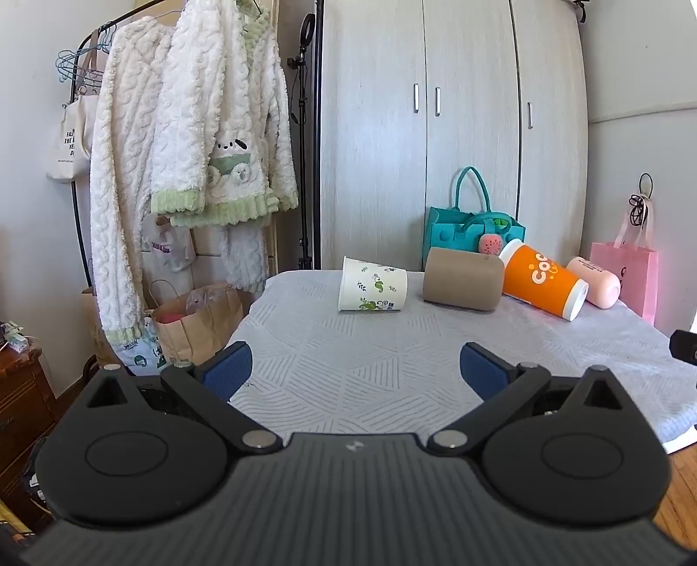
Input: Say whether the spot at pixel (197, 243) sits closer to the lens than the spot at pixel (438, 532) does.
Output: Nope.
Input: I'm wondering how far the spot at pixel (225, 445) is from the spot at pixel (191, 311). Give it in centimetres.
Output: That's roughly 102.7 centimeters.
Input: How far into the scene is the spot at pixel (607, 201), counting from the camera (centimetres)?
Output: Looks like 90.0 centimeters.
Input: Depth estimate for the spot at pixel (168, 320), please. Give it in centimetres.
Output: 91.5 centimeters, roughly.
